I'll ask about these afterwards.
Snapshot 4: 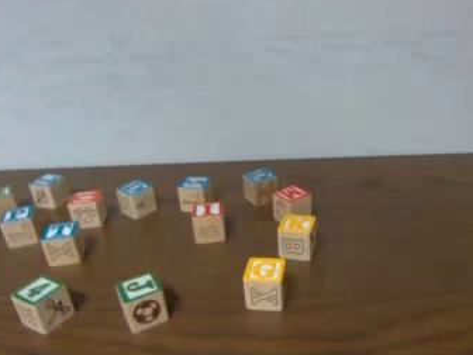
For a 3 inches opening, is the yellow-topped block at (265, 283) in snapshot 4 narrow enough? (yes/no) yes
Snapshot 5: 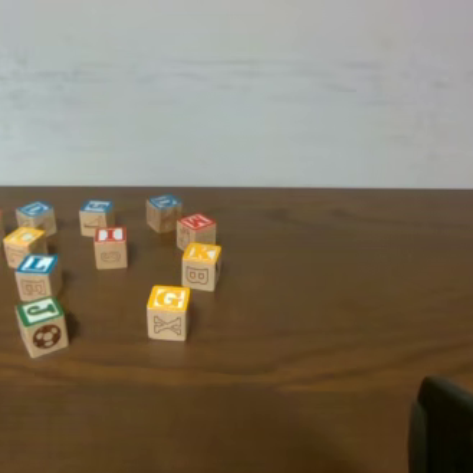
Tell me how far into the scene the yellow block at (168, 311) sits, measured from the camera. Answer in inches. 13.7 inches
